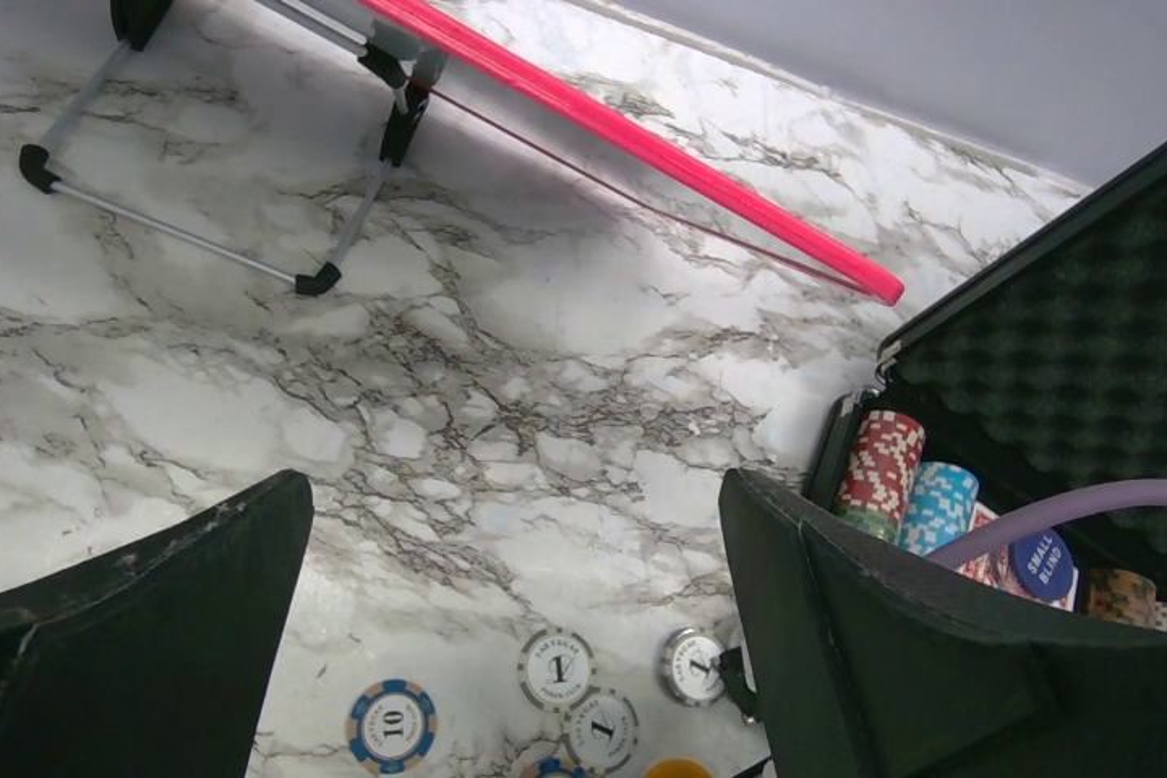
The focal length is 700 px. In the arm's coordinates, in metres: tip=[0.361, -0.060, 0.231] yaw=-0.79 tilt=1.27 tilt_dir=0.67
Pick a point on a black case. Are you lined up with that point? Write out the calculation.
Black case: at (1059, 371)
Spot straight below the gripper: (391, 594)
Offset right in the image ≈ 0.349 m
Offset up in the image ≈ 0.119 m
Image right, in the arm's axes = (cos(yaw), sin(yaw)) = (cos(-0.79), sin(-0.79)) = (0.704, -0.710)
Image up, in the arm's axes = (-sin(yaw), cos(yaw)) = (0.710, 0.704)
Move = offset right × image right + offset up × image up = 0.349 × (0.704, -0.710) + 0.119 × (0.710, 0.704) = (0.330, -0.164) m
Target = tip + move = (0.361, -0.060) + (0.330, -0.164) = (0.691, -0.224) m
Distance to move = √(0.330² + (-0.164)²) = 0.369 m
Lined up (within 0.02 m)? 0.369 ≥ 0.02, so no
